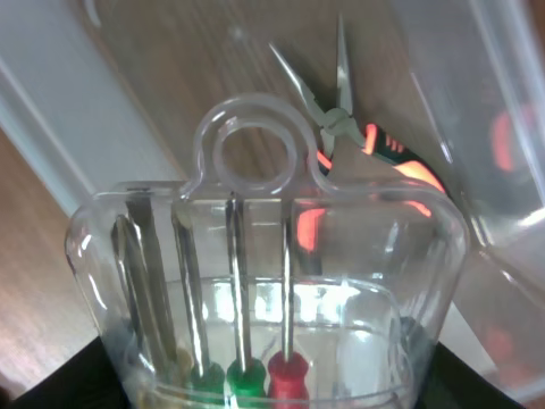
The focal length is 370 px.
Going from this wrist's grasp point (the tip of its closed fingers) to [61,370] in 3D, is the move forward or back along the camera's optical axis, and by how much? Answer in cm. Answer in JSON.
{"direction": "back", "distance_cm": 3.0}

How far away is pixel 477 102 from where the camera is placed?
228mm

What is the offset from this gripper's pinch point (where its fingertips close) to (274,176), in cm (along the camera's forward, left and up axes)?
(15.4, -0.4, 5.3)

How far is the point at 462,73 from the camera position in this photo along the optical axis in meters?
0.223

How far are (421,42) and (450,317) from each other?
0.641ft

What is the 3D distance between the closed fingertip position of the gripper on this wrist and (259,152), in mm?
165

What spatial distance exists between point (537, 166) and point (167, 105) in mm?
241

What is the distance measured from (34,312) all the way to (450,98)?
0.353m

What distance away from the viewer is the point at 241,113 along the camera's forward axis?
23.7 cm

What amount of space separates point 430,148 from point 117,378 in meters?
0.222

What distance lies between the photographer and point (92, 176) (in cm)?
25.6

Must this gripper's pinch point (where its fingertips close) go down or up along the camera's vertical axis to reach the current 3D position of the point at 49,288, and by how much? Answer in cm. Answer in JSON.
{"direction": "down", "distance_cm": 3.3}

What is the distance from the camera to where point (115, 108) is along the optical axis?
0.240m

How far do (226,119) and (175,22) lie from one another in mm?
66

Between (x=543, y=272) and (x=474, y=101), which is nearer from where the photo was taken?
(x=474, y=101)

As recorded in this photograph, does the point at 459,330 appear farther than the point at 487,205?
Yes

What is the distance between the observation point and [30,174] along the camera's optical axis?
25.9cm

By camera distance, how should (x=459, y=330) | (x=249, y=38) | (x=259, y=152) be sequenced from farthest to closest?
(x=459, y=330) > (x=259, y=152) > (x=249, y=38)

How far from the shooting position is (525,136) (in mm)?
233

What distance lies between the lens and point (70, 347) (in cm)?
31.0

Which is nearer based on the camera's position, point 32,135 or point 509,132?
point 32,135

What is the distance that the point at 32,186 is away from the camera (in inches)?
10.33

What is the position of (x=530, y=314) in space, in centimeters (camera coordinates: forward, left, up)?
(27.6, -19.1, -8.1)

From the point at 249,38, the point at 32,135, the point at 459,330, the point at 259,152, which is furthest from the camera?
the point at 459,330

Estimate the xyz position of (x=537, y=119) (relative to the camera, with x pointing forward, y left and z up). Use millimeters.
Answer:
(230, -163, 52)

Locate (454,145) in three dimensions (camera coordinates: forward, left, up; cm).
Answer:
(23.7, -11.6, 3.7)

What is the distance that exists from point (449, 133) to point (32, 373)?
39.2 cm
